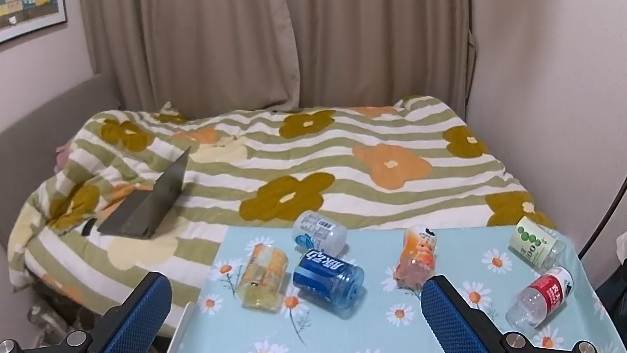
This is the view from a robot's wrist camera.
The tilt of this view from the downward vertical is 58°.
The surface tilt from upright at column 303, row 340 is 90°.
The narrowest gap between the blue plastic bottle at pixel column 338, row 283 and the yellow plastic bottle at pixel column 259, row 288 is 0.017 m.
